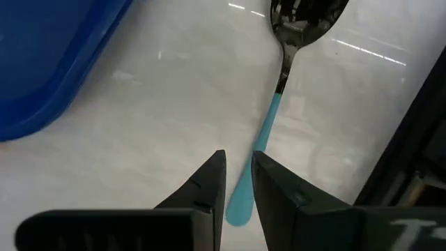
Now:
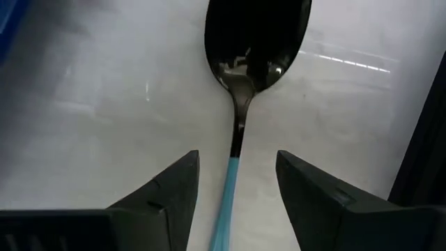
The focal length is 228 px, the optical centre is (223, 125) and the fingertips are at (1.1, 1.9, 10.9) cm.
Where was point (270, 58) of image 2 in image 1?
[321, 14]
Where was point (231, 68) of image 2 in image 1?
[290, 22]
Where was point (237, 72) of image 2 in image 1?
[294, 26]
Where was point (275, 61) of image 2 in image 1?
[325, 17]
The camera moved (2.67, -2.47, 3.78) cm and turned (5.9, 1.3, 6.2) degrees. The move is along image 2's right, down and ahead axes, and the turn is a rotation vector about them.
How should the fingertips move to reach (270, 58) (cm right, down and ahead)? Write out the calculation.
In image 1: (321, 14)
Lens distortion: small
Without the rotation = (321, 14) rotated by (-5.9, -1.3, -6.2) degrees = (300, 34)
Parallax in x = 300 - 270 = 30 px
Pixels from centre = 300 - 223 = 77 px
Depth = (focal length * move right - pixels from centre * move ahead) / parallax = (228 * 2.67 - 77 * 3.78) / 30 = (608.76 - 291.06) / 30 = 317.7 / 30 = 10.6 cm
Right of the camera = (x - centre x) * depth / focal length = (270 - 223) * 10.6 / 228 = 2.2 cm
Down from the camera = (y - centre y) * depth / focal length = (58 - 125) * 10.6 / 228 = -3.1 cm
From the fingertips = (right, down, depth) - fingertips = (2.2, -3.1, 10.6) - (1.1, 1.9, 10.9) = (1.1, -5.0, -0.3) cm
If I closed now, would that point be between the fingertips? no
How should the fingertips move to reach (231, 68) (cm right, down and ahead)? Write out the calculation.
In image 1: (290, 22)
Lens distortion: small
Without the rotation = (290, 22) rotated by (-5.9, -1.3, -6.2) degrees = (272, 44)
Parallax in x = 272 - 231 = 41 px
Pixels from centre = 272 - 223 = 49 px
Depth = (focal length * move right - pixels from centre * move ahead) / parallax = (228 * 2.67 - 49 * 3.78) / 41 = (608.76 - 185.22) / 41 = 423.54 / 41 = 10.3 cm
Right of the camera = (x - centre x) * depth / focal length = (231 - 223) * 10.3 / 228 = 0.4 cm
Down from the camera = (y - centre y) * depth / focal length = (68 - 125) * 10.3 / 228 = -2.6 cm
From the fingertips = (right, down, depth) - fingertips = (0.4, -2.6, 10.3) - (1.1, 1.9, 10.9) = (-0.7, -4.5, -0.6) cm
If I closed now, would that point be between the fingertips? no
